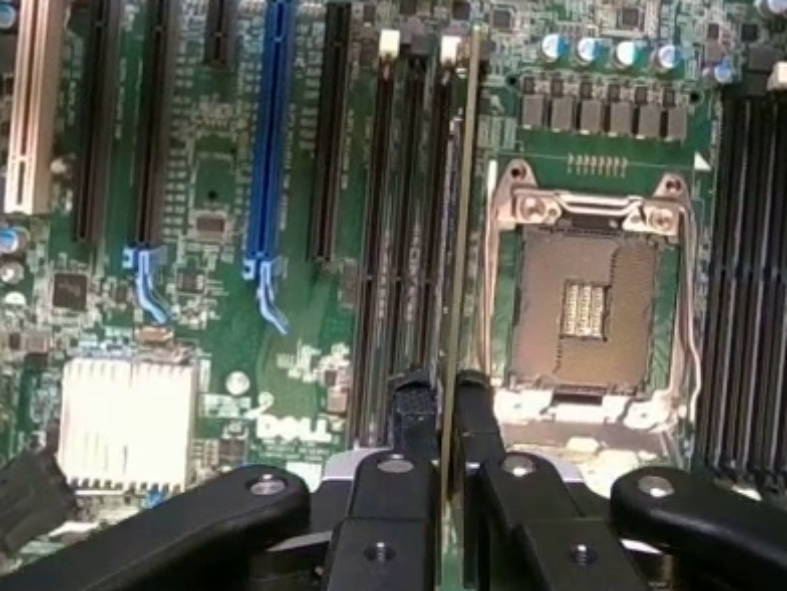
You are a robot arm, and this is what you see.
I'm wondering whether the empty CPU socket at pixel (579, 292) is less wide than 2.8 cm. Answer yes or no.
no
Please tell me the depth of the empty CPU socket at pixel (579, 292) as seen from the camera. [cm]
28.1
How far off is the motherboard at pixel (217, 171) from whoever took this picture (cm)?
27.9
